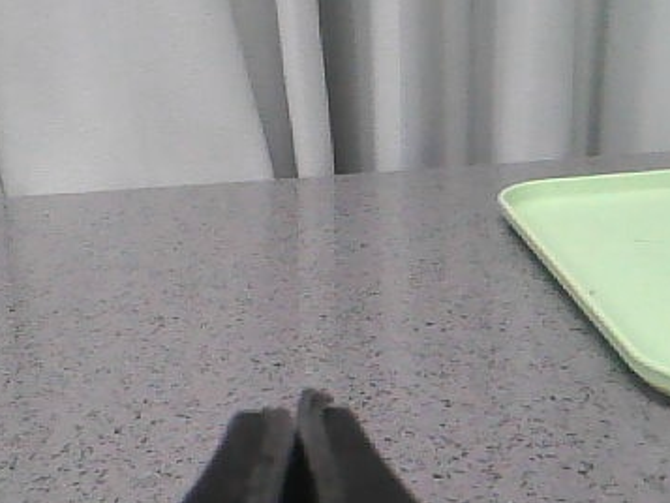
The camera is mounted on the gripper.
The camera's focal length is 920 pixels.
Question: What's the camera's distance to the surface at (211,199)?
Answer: The camera is 615 mm from the surface at (211,199).

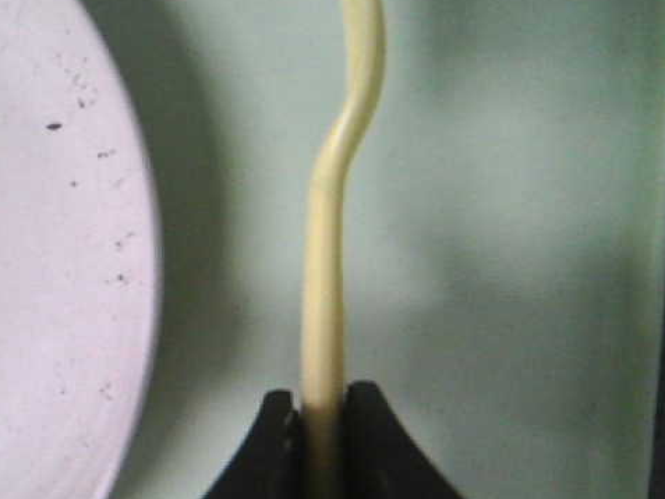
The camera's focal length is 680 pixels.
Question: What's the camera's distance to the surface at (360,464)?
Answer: The camera is 88 mm from the surface at (360,464).

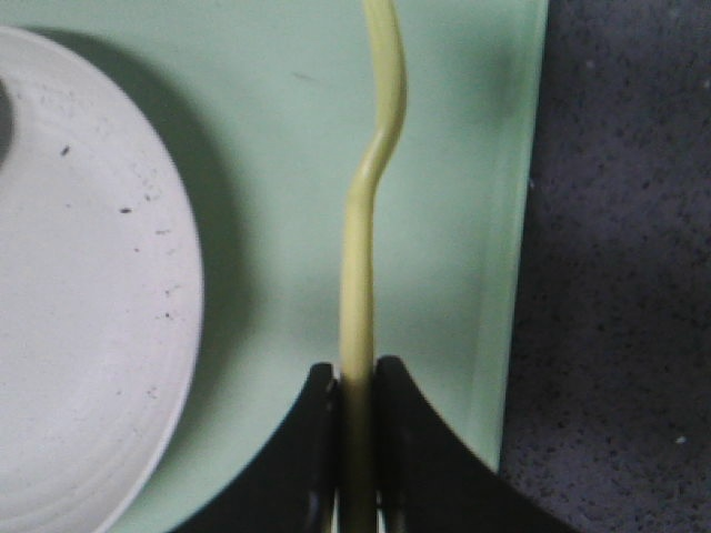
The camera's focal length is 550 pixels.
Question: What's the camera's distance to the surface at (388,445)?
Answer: The camera is 84 mm from the surface at (388,445).

